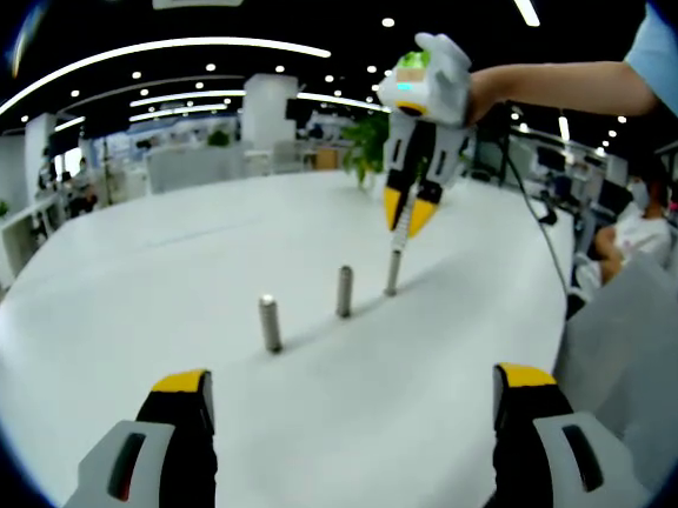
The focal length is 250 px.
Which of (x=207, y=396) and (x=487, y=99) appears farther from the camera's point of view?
(x=487, y=99)

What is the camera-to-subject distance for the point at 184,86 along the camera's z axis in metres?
3.815

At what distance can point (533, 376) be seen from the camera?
2.75 inches

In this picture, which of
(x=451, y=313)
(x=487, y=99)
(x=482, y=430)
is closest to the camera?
(x=482, y=430)

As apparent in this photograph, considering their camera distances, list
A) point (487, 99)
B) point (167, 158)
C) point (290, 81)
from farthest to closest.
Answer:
1. point (290, 81)
2. point (167, 158)
3. point (487, 99)

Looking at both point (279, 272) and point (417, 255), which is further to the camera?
point (417, 255)

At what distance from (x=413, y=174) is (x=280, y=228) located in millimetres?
308

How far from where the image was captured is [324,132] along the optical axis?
201.86 inches

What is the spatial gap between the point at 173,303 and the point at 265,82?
5.197 meters

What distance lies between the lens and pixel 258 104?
13.335 feet

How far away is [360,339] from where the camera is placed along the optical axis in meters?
0.233

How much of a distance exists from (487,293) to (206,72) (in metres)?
5.820

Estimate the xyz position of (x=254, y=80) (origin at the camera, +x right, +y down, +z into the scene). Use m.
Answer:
(-1.696, -3.416, 3.868)

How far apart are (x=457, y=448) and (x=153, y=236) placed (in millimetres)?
599

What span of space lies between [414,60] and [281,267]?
303mm

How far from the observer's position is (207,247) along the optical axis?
40.0 cm

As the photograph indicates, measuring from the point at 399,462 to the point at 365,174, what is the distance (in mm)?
748

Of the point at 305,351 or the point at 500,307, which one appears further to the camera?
the point at 500,307

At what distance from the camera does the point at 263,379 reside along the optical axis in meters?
0.183

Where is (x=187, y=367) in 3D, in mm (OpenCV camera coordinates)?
(-138, 102, 179)

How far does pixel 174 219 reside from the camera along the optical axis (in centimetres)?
53.2

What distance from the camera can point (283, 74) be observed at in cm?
400.6

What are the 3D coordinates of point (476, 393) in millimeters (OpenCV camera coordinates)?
(117, 120, 167)
